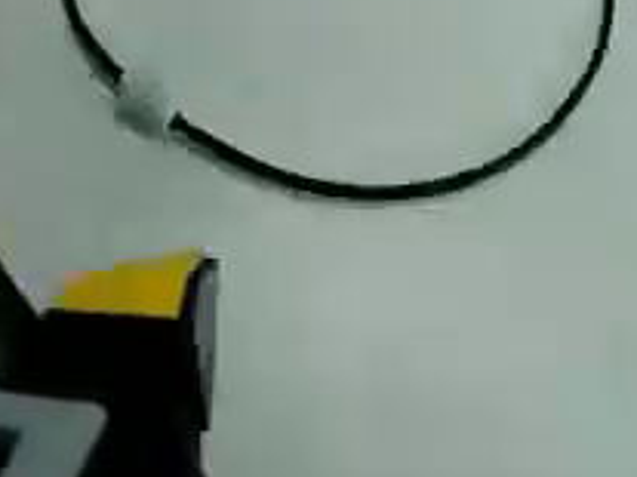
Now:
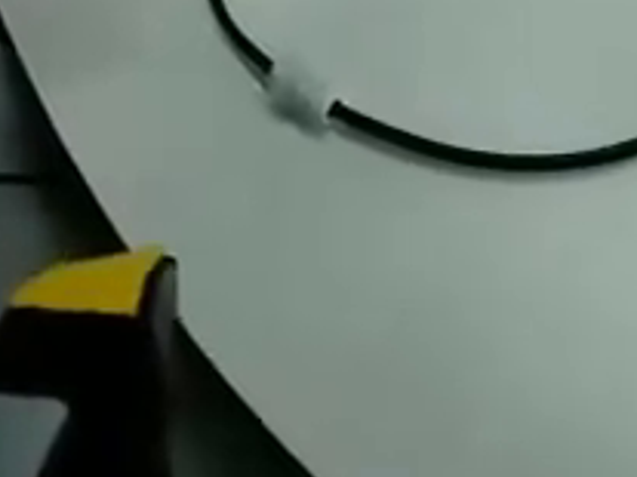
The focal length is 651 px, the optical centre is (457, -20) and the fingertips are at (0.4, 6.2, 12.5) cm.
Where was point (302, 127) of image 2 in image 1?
[144, 134]
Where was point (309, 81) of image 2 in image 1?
[157, 92]
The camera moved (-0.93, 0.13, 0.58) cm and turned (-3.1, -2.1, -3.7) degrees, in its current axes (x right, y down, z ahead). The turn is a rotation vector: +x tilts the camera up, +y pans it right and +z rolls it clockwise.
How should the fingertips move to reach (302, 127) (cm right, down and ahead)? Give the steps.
Match in image 1: (144, 134)
Lens distortion: too large to triangulate
Depth ≈ 26.4 cm
Right of the camera ≈ -6.5 cm
Down from the camera ≈ 6.2 cm
From the fingertips = (right, down, depth) − fingertips = (-6.5, 6.2, 26.4) − (0.4, 6.2, 12.5) = (-6.9, 0.0, 13.9) cm
Is that point where the fingertips would close? no
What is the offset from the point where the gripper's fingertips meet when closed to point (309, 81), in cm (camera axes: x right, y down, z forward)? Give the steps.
Match in image 1: (157, 92)
Lens distortion: too large to triangulate
Depth ≈ 25.9 cm
Right of the camera ≈ -6.1 cm
Down from the camera ≈ 4.1 cm
From the fingertips = (right, down, depth) − fingertips = (-6.1, 4.1, 25.9) − (0.4, 6.2, 12.5) = (-6.5, -2.1, 13.4) cm
Is that point where the fingertips would close? no
